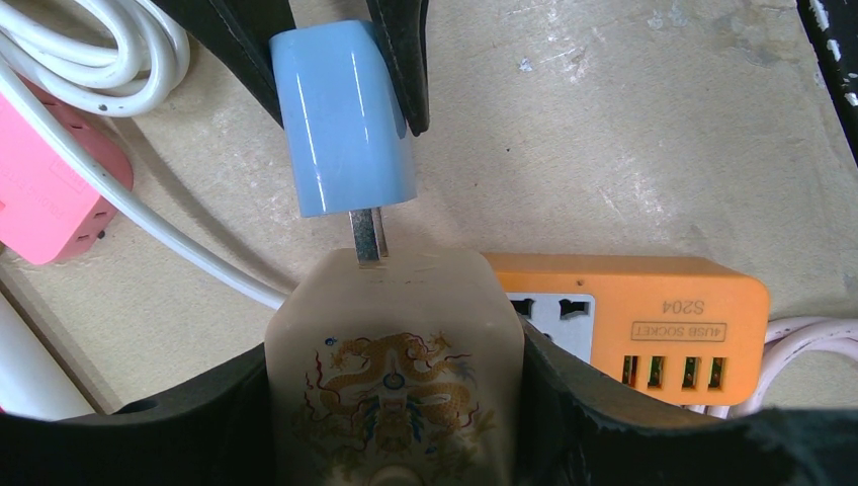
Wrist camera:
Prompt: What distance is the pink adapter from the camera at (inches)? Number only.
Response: 6.4

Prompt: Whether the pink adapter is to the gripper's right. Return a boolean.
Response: False

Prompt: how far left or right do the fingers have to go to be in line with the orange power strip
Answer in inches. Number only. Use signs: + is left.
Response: -3.6

